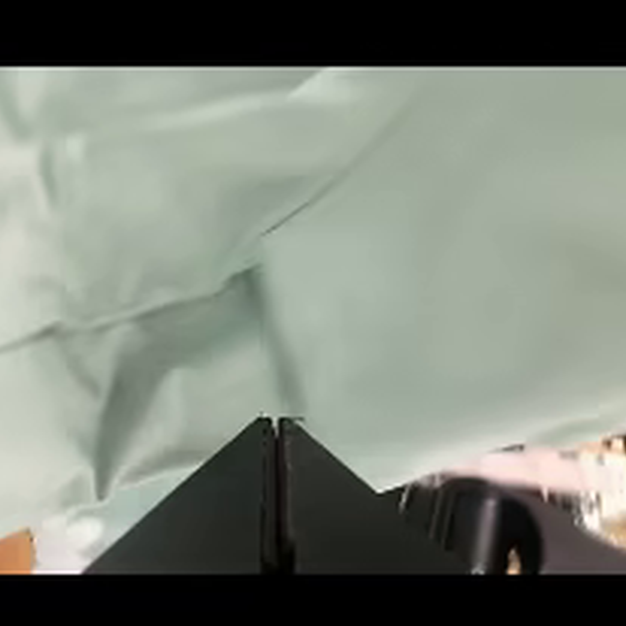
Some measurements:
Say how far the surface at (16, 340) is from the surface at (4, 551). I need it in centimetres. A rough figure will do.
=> That's roughly 8 centimetres.
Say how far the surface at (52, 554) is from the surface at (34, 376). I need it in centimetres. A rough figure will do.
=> That's roughly 8 centimetres.
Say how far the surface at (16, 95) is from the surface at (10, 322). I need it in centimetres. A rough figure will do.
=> That's roughly 8 centimetres.
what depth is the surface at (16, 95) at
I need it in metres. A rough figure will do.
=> 0.25 metres, roughly.
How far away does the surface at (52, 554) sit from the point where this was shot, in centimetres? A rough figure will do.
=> Roughly 30 centimetres from the viewpoint.
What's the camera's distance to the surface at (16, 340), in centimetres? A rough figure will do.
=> Roughly 27 centimetres.
